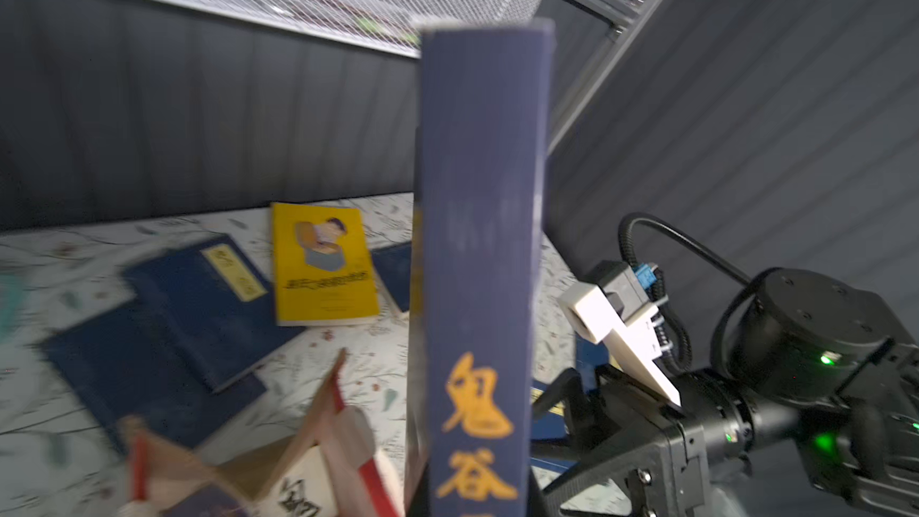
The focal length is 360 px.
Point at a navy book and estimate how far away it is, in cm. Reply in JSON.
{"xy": [203, 287], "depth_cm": 46.6}
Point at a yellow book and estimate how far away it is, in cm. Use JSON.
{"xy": [326, 292], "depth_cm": 54.8}
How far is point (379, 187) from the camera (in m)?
0.74
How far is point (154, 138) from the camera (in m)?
0.44
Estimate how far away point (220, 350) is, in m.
0.44
